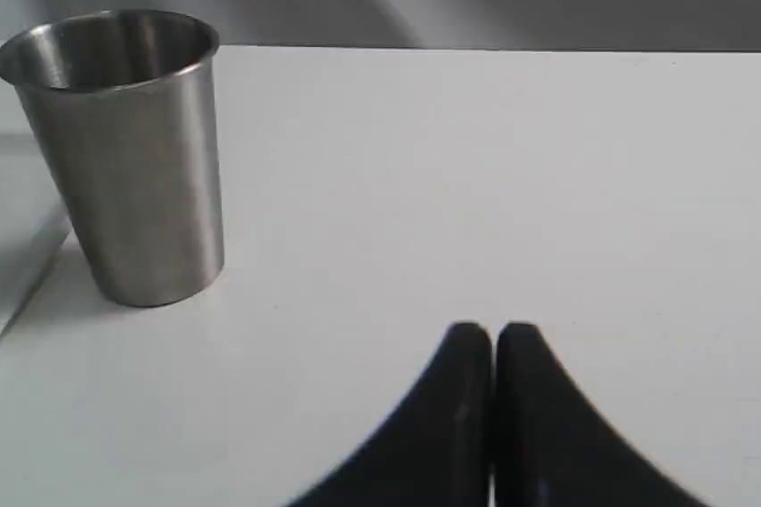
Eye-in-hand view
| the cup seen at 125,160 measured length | 0.140 m |
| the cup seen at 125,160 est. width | 0.075 m |
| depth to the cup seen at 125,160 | 0.342 m |
